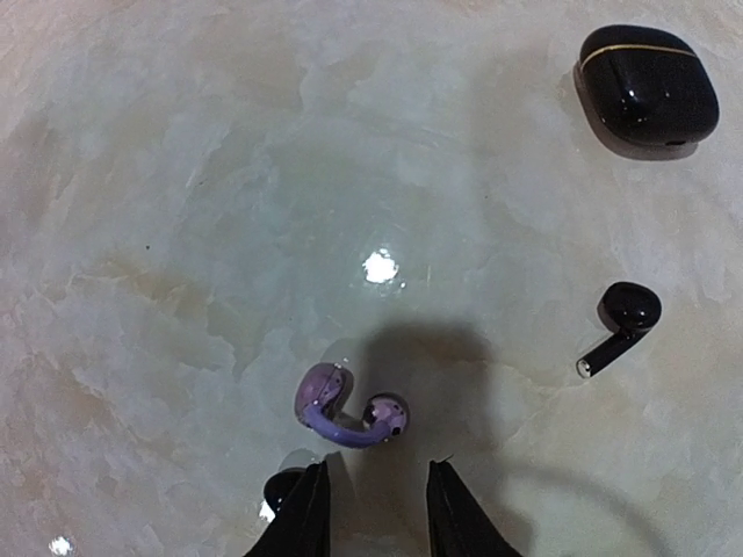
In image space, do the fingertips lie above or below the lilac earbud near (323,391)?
below
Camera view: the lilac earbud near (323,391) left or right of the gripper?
left
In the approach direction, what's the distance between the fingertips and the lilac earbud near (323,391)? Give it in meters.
0.017 meters
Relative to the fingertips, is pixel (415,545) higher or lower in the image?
lower
